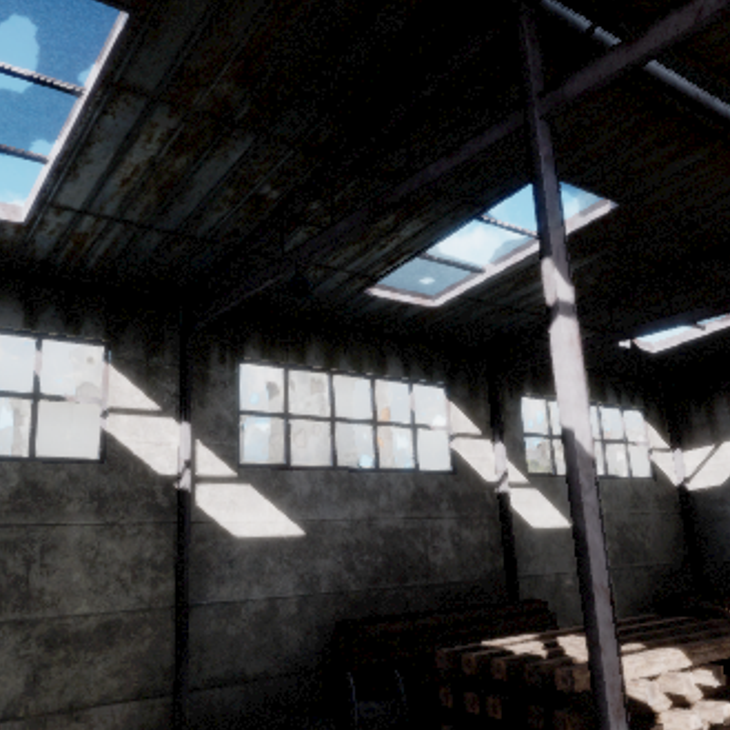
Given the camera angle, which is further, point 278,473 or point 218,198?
point 278,473

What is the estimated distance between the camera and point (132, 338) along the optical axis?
39.8 feet

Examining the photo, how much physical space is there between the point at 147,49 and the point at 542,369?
1410cm

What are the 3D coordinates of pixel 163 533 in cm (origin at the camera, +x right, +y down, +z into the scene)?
(-341, 282, 1177)

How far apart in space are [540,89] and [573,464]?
352 cm

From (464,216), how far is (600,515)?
6.48 metres

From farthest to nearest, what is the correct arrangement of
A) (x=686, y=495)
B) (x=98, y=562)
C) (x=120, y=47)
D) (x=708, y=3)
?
(x=686, y=495), (x=98, y=562), (x=120, y=47), (x=708, y=3)

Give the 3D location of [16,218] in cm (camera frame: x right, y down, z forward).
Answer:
(-499, -209, 977)

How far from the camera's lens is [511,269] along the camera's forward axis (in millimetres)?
13460

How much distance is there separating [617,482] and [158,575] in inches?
522

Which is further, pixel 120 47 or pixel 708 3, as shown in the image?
pixel 120 47

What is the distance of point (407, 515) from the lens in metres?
15.1

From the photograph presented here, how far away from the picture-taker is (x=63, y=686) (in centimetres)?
1036

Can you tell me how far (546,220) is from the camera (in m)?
6.34

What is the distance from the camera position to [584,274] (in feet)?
46.2

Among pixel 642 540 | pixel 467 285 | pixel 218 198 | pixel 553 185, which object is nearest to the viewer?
pixel 553 185

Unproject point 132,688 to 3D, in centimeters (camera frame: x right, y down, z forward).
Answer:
(-365, 504, 1096)

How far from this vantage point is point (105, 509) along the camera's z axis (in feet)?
36.9

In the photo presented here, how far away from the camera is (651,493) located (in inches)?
820

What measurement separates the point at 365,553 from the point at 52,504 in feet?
20.2

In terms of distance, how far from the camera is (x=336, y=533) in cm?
1392

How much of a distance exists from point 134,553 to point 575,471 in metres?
8.09
